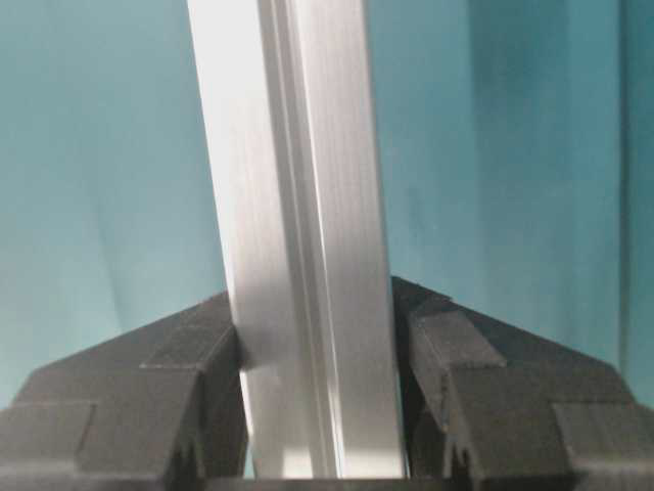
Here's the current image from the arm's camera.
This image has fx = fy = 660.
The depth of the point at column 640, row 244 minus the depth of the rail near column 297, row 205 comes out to twenty-eight centimetres.
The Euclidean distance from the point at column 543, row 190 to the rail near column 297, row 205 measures thirty-one centimetres.
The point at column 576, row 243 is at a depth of forty centimetres.
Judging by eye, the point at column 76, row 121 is forty-one centimetres from the camera.
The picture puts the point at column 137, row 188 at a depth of forty-two centimetres.
